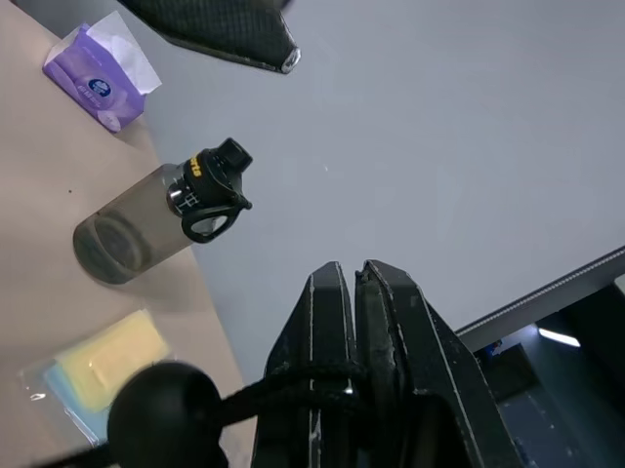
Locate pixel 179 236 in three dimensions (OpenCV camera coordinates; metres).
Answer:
(-0.122, 0.005, 0.371)

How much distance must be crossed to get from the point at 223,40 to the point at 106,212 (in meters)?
0.350

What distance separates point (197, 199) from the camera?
1.202 ft

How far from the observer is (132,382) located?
0.243ft

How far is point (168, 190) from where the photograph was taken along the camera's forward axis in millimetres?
373

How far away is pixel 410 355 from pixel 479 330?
0.632 metres

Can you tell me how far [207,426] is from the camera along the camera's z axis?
0.065 metres

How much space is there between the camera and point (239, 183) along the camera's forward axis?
1.267ft

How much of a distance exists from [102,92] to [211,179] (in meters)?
0.292

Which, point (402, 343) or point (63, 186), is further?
point (63, 186)

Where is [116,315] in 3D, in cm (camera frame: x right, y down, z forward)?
(-19.1, 8.5, 38.6)

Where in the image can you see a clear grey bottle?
(146, 219)

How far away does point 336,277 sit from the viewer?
0.084m

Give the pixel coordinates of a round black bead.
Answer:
[160,405]

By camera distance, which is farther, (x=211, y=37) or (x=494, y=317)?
(x=494, y=317)

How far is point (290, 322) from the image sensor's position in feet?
0.243

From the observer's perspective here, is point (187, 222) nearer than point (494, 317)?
Yes

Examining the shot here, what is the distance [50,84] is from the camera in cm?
51.3

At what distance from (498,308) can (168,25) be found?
26.27 inches
